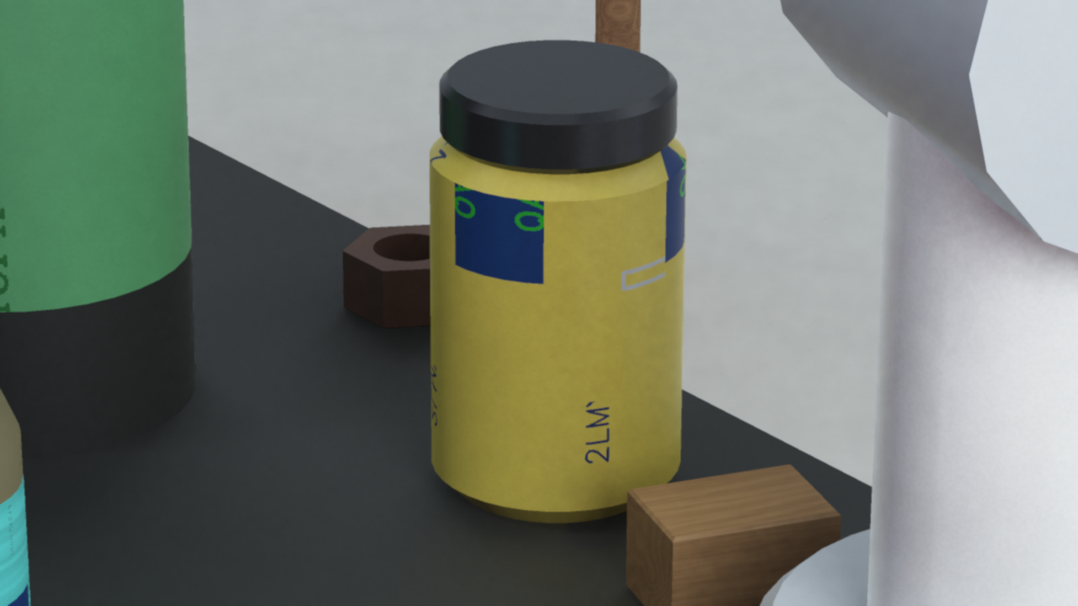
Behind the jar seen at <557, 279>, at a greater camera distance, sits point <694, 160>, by 233.8 cm.
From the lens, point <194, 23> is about 356.3 cm away.
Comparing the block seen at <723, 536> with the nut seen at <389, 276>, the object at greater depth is the nut.
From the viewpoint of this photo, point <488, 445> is 92.0 cm away.
